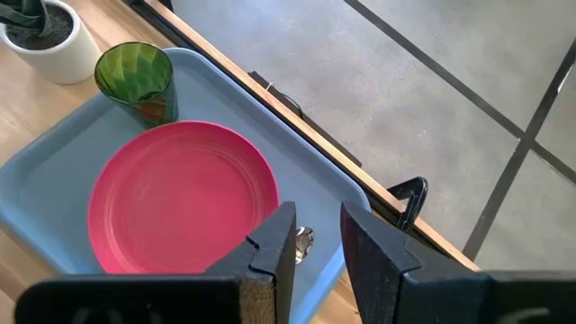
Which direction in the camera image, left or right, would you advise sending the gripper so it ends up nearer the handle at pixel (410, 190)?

Right

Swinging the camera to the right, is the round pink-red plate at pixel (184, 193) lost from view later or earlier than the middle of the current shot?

Earlier

